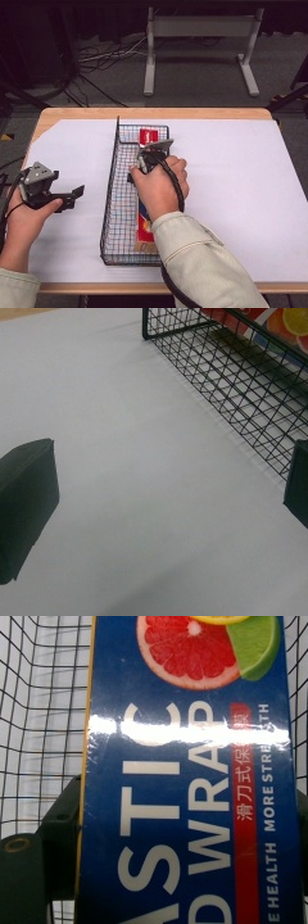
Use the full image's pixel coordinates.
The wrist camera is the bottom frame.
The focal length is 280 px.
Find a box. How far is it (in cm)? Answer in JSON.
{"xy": [188, 744], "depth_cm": 7.0}
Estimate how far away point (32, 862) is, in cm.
6.1
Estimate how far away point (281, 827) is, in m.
0.066
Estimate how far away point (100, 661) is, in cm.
7.2
